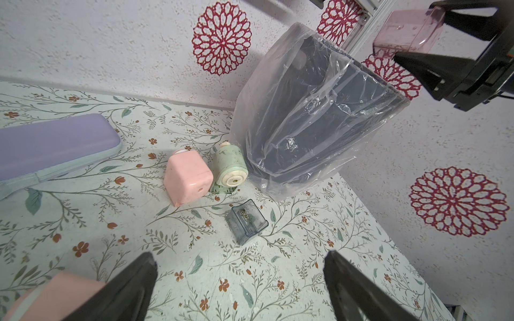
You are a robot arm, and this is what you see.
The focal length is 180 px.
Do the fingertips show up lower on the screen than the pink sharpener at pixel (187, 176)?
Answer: yes
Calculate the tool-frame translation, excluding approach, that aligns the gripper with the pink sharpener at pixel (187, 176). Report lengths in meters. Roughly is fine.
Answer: left 0.09 meters, then down 0.06 meters
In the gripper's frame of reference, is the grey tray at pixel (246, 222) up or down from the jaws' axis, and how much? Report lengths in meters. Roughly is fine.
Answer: down 0.17 meters
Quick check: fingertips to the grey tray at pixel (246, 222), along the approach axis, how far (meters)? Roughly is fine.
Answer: 0.20 meters
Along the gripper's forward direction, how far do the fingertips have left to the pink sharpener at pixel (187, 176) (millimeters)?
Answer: 166 millimeters
